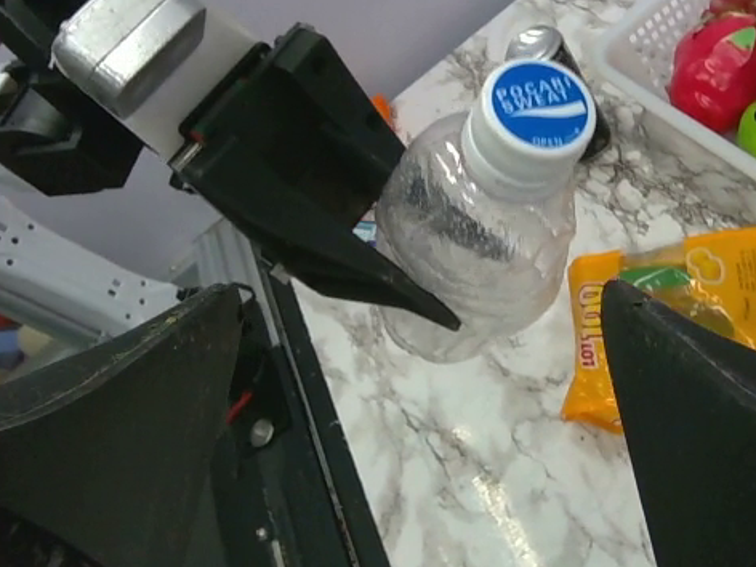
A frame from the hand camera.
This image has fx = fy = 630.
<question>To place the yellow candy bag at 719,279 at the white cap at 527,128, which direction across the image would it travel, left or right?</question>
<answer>left</answer>
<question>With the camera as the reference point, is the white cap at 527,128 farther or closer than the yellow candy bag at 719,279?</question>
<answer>closer</answer>
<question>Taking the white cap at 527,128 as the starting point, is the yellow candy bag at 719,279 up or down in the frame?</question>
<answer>down</answer>
